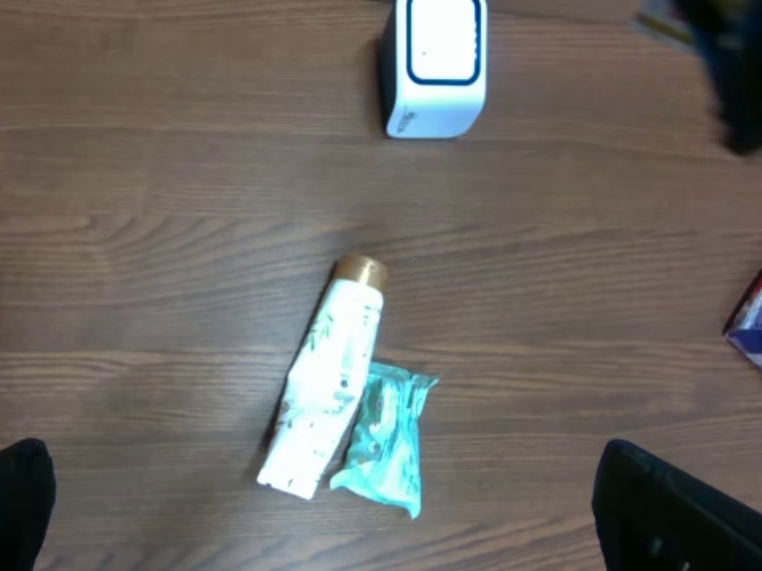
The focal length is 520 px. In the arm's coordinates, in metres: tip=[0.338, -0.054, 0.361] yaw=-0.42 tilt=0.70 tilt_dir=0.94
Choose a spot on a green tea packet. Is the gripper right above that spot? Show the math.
Green tea packet: pixel (378, 475)
Going straight down, the gripper lands at: (239, 417)
Error right in the picture ≈ 0.114 m
Error up in the picture ≈ -0.044 m
Picture right, in the arm's axes = (cos(yaw), sin(yaw)) = (cos(-0.42), sin(-0.42)) = (0.913, -0.408)
Picture up, in the arm's axes = (-sin(yaw), cos(yaw)) = (0.408, 0.913)
Move = error right × picture right + error up × picture up = 0.114 × (0.913, -0.408) + (-0.044) × (0.408, 0.913) = (0.086, -0.087) m
Goal = tip + move = (0.338, -0.054) + (0.086, -0.087) = (0.424, -0.141) m
Distance to move = √(0.086² + (-0.087)²) = 0.122 m
Lined up (within 0.02 m)? 0.122 ≥ 0.02, so no
